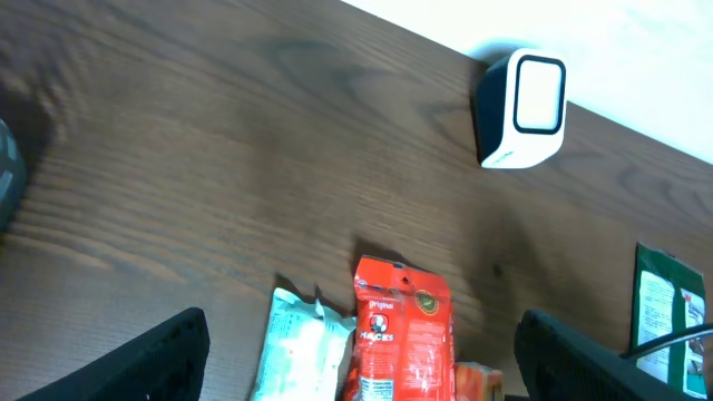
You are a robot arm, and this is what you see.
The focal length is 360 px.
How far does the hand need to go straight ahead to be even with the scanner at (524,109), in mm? 330
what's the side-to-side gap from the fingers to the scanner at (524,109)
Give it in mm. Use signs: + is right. 182
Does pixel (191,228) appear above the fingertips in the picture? yes
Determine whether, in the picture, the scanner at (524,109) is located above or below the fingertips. above
